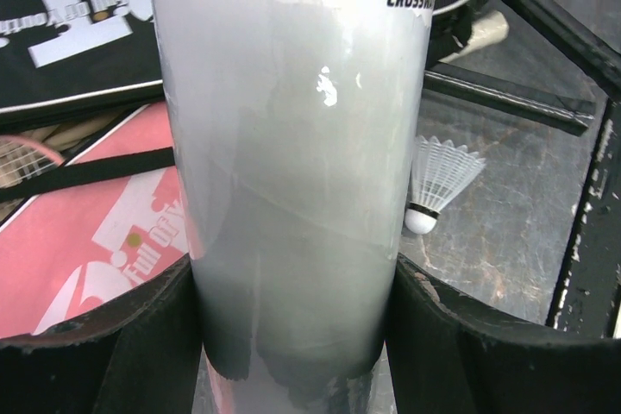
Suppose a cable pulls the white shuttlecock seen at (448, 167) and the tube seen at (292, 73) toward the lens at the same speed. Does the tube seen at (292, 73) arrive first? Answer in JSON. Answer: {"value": "yes"}
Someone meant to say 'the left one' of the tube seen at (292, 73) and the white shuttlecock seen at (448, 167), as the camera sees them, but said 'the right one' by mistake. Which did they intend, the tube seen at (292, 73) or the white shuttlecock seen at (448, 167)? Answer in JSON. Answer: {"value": "the tube"}
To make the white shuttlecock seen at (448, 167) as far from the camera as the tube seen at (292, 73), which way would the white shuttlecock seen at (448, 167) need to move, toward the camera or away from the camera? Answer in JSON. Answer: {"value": "toward the camera"}
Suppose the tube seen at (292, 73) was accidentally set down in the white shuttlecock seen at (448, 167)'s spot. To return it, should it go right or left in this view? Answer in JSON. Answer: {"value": "left"}
